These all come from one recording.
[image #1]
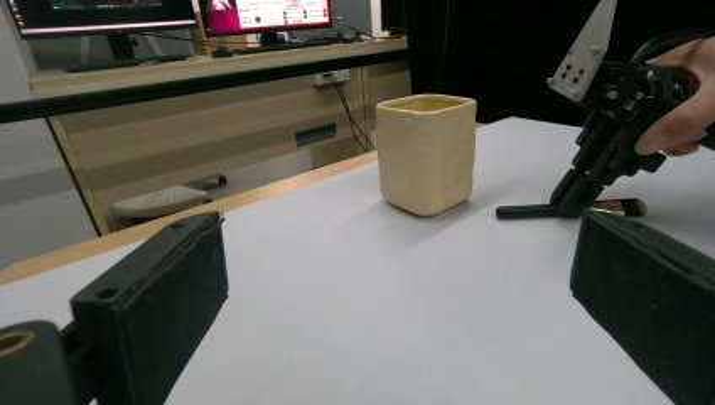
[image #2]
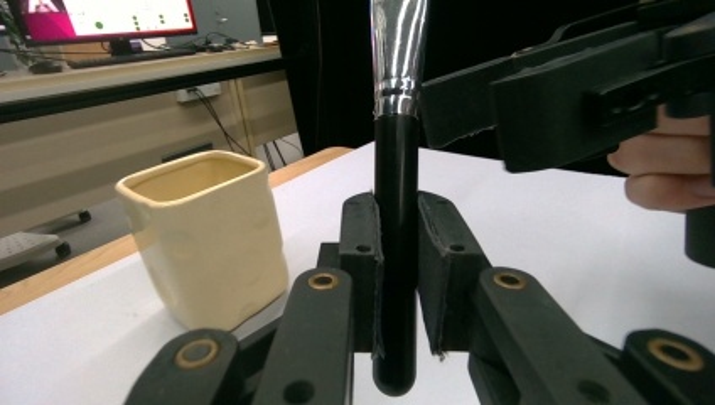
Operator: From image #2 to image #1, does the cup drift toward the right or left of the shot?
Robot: right
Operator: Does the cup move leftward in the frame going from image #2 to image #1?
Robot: no
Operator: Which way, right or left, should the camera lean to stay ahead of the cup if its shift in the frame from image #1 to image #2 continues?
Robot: left
